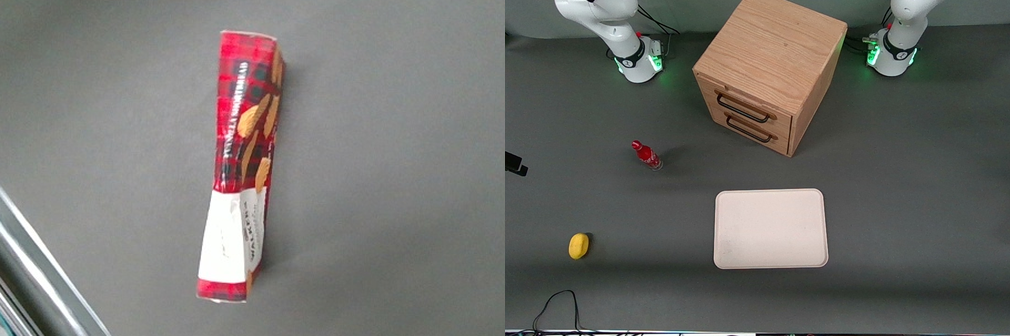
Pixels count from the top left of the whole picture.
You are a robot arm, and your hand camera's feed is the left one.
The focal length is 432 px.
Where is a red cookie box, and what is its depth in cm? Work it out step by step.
Pixel: (242, 164)
Endpoints: (228, 302), (254, 33)
Span in pixels = √((254 - 228)² + (302 - 33)²) = 270 px
Physical span ≈ 20.9 cm
Distance from the camera = focal length × physical span / span in pixels = 432 × 20.9 / 270 = 33.4 cm
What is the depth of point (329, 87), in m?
0.42
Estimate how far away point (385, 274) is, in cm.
44.5
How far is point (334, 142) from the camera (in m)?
0.43
